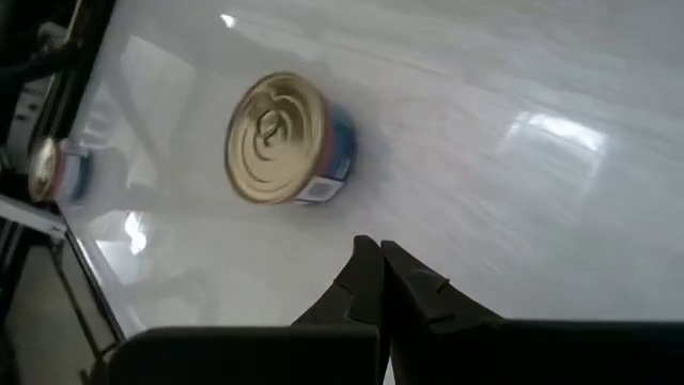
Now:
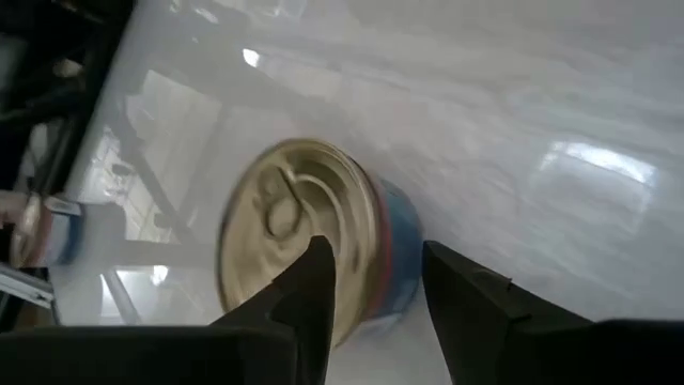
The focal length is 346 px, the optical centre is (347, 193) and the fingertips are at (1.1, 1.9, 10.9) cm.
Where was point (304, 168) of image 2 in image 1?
[284, 91]
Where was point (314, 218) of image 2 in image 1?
[289, 124]
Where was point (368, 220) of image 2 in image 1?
[318, 122]
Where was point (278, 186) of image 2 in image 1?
[266, 103]
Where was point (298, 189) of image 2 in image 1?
[280, 104]
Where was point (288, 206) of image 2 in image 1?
[272, 116]
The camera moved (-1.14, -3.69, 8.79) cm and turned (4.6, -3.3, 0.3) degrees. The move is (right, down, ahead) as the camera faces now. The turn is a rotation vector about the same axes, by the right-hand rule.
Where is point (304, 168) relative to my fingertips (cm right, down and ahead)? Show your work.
Same point in image 1: (284, 91)
Lens distortion: small
Corrected for the turn = (284, 91) rotated by (-4.6, 3.3, -0.3) degrees = (305, 122)
Parallax in y = 122 - 168 = -46 px
Pixels from centre = 122 - 193 = -71 px
Depth = (focal length * move down - pixels from centre * move ahead) / parallax = (346 * (-3.69) - (-71) * 8.79) / (-46) = (-1276.74 - (-624.09)) / (-46) = -652.65 / (-46) = 14.2 cm
Right of the camera = (x - centre x) * depth / focal length = (304 - 347) * 14.2 / 346 = -1.8 cm
Down from the camera = (y - centre y) * depth / focal length = (168 - 193) * 14.2 / 346 = -1.0 cm
Offset = (right, down, depth) - fingertips = (-1.8, -1.0, 14.2) - (1.1, 1.9, 10.9) = (-2.9, -2.9, 3.3) cm
Between the fingers? no
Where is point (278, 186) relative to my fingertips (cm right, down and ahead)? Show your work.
Same point in image 1: (266, 103)
Lens distortion: small
Corrected for the turn = (266, 103) rotated by (-4.6, 3.3, -0.3) degrees = (288, 133)
Parallax in y = 133 - 186 = -53 px
Pixels from centre = 133 - 193 = -60 px
Depth = (focal length * move down - pixels from centre * move ahead) / parallax = (346 * (-3.69) - (-60) * 8.79) / (-53) = (-1276.74 - (-527.4)) / (-53) = -749.34 / (-53) = 14.1 cm
Right of the camera = (x - centre x) * depth / focal length = (278 - 347) * 14.1 / 346 = -2.8 cm
Down from the camera = (y - centre y) * depth / focal length = (186 - 193) * 14.1 / 346 = -0.3 cm
Offset = (right, down, depth) - fingertips = (-2.8, -0.3, 14.1) - (1.1, 1.9, 10.9) = (-3.9, -2.2, 3.2) cm
Between the fingers? no
